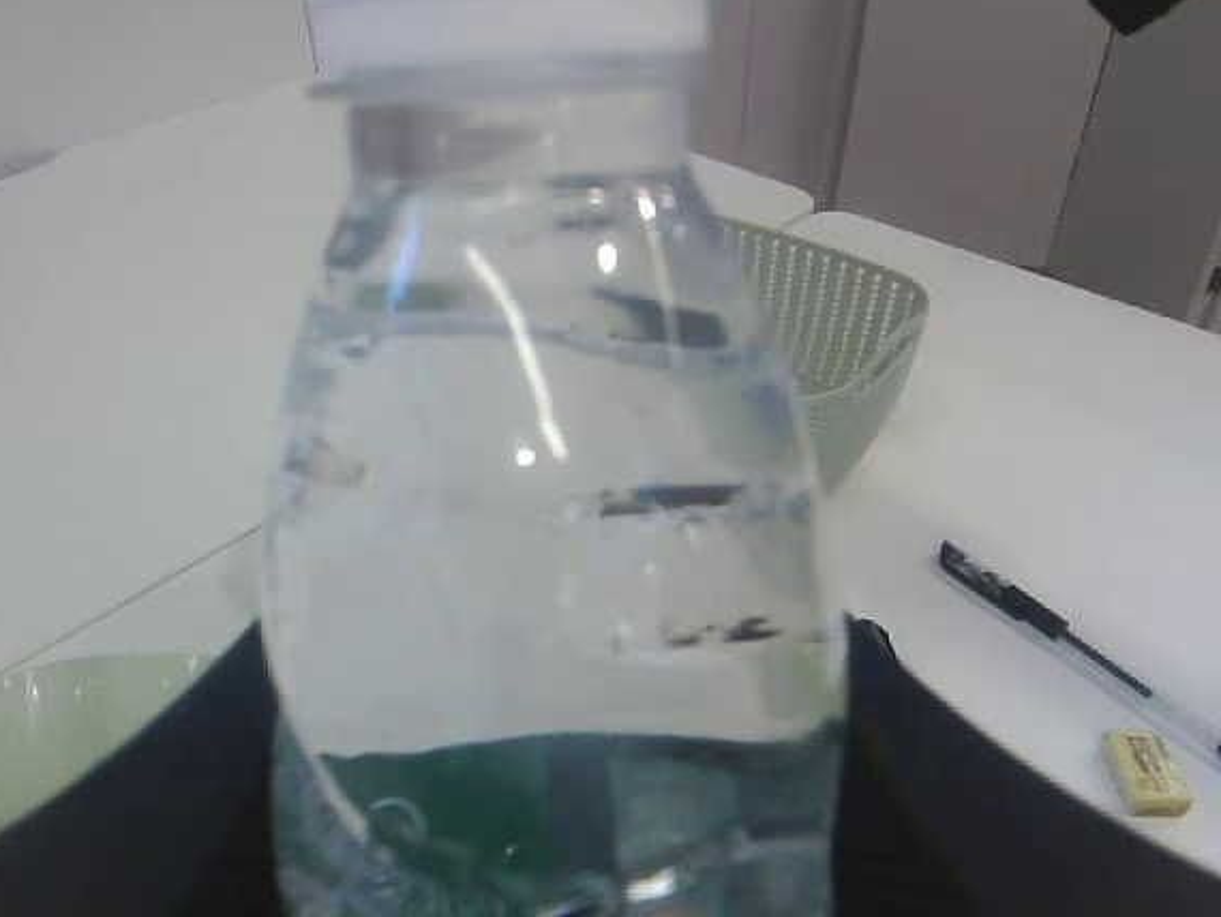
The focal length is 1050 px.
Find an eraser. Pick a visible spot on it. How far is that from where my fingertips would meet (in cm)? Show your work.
Where the fingertips would meet: pixel (557, 645), depth ≈ 12.0 cm
Eraser: pixel (1147, 776), depth ≈ 41.9 cm
Ahead = object depth - fingertip depth = 41.9 - 12.0 = 29.9 cm
Right of the fingertips ≈ 23.8 cm
Down from the fingertips ≈ 13.0 cm
Total distance = √(ahead² + right² + down²) = √(29.9² + 23.8² + 13.0²) = 40.4 cm
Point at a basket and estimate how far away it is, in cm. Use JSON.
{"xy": [847, 316], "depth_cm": 61.7}
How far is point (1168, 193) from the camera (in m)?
1.61
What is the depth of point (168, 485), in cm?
60.1
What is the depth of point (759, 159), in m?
1.78
